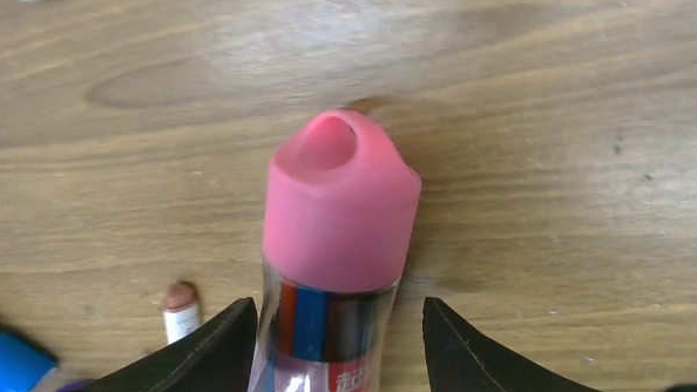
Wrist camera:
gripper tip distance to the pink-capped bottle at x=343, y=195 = 5 centimetres
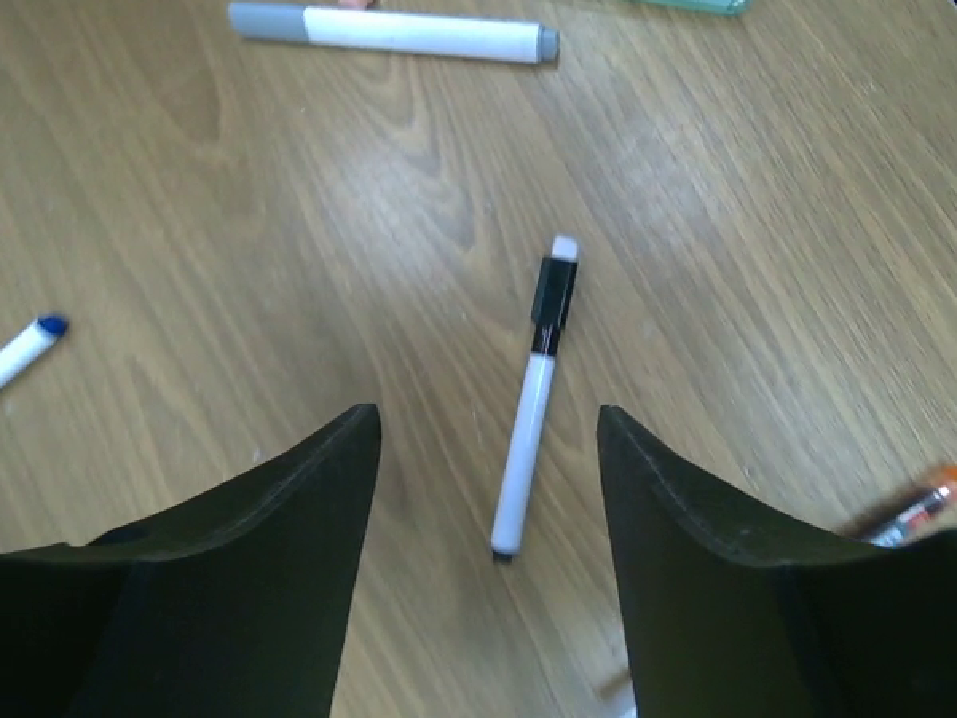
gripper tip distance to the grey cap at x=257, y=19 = 19 centimetres
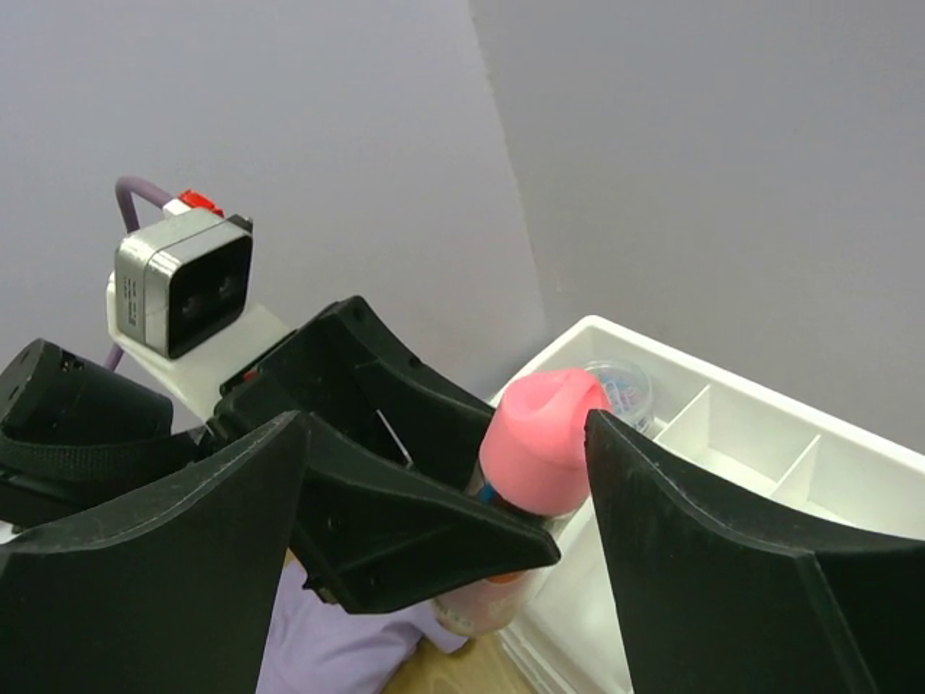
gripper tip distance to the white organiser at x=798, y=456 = 25 centimetres
